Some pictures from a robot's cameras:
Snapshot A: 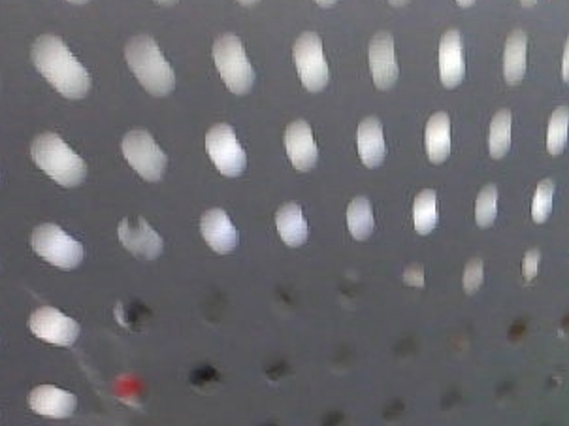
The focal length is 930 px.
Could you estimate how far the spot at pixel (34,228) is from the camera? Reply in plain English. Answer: 15.7 cm, roughly.
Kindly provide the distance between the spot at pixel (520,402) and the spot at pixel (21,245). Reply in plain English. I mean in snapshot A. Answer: Roughly 13.3 cm.
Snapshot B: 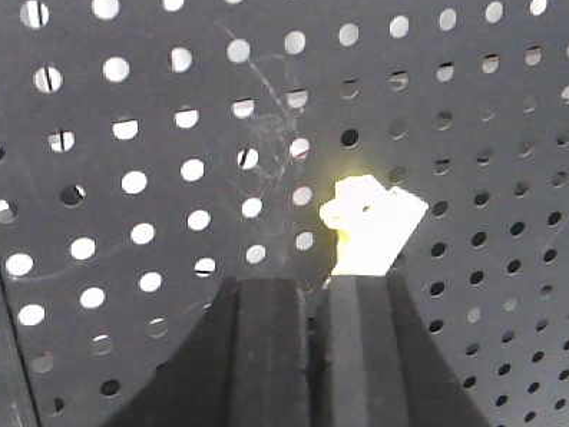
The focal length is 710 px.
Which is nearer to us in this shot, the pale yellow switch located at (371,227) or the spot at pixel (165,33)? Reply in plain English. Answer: Should be the spot at pixel (165,33).
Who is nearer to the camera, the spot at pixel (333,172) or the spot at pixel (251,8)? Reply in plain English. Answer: The spot at pixel (251,8) is closer to the camera.
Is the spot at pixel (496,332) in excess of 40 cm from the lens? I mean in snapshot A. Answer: No
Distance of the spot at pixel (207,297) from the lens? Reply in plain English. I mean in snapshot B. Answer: It's 21.5 cm away.
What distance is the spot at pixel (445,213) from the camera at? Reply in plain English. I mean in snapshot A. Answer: It's about 19.9 cm away.
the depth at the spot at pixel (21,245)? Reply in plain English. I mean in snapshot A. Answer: Estimated at 15.7 cm.
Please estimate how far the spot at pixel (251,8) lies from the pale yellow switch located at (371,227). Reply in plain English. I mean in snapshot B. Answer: About 7.3 cm.
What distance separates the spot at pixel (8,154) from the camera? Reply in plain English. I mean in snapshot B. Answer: Depth: 17.8 cm.
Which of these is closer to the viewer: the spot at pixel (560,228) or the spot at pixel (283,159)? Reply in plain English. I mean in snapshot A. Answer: The spot at pixel (283,159), it seems.
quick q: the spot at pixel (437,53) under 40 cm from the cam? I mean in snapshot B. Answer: Yes
